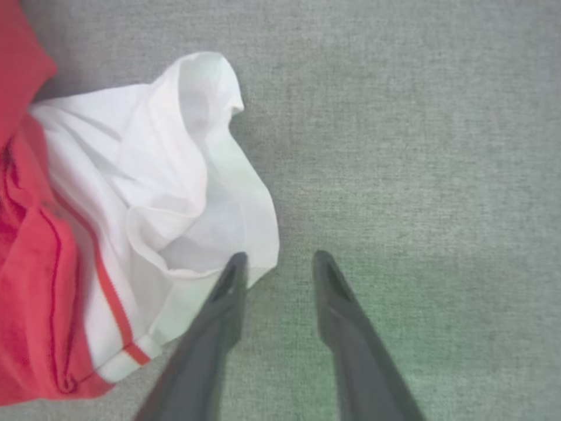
camera range to the point at (48,114): 11.2 cm.
the point at (330,81) camera range: 13.5 cm.
nearer of the point at (113,296) and the point at (528,191): The point at (113,296).
